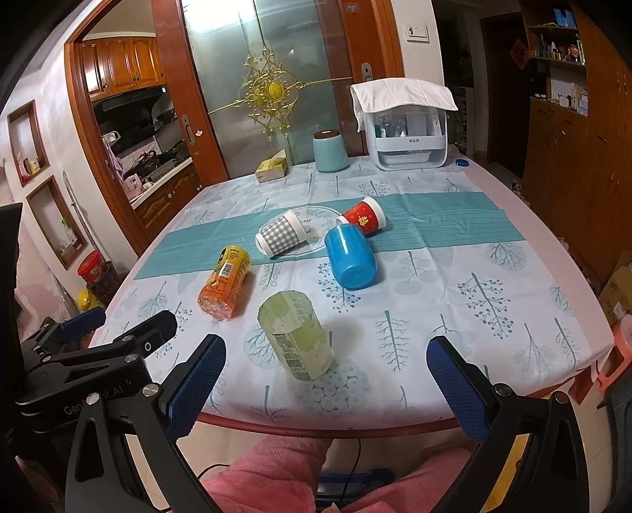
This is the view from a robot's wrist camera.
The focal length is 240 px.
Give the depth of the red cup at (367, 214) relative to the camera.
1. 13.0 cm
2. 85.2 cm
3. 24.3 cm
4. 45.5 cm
4
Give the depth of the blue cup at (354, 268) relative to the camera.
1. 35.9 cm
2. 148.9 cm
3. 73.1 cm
1
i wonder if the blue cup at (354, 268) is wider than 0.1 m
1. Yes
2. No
2
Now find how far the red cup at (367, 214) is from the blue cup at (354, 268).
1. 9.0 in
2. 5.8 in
2
